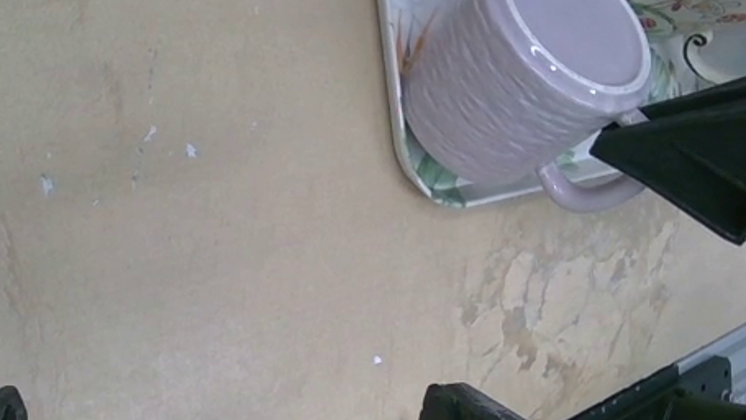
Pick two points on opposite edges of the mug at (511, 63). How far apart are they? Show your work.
True size: about 11.2 cm
Edges: (425, 39), (645, 100)
Size in pixels = sqrt((645 - 425)^2 + (100 - 39)^2) = 228 px
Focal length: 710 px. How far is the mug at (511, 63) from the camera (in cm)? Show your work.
Depth = focal length * true size / size in pixels = 710 * 11.2 / 228 = 34.9 cm
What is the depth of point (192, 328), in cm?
34.5
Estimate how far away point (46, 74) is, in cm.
29.9
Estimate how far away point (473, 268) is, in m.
0.451
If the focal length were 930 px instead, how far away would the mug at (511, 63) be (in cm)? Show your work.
Depth = focal length * true size / size in pixels = 930 * 11.2 / 228 = 45.7 cm
